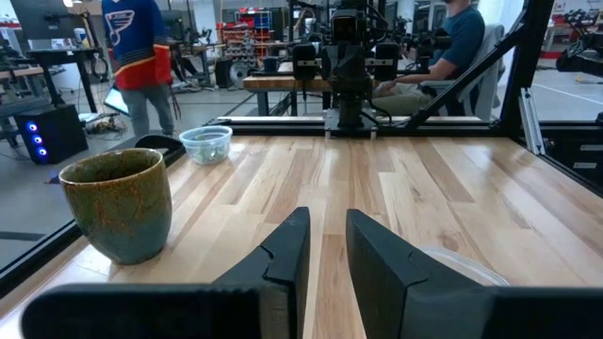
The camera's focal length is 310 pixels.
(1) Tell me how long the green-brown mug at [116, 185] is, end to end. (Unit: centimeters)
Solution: 13.3cm
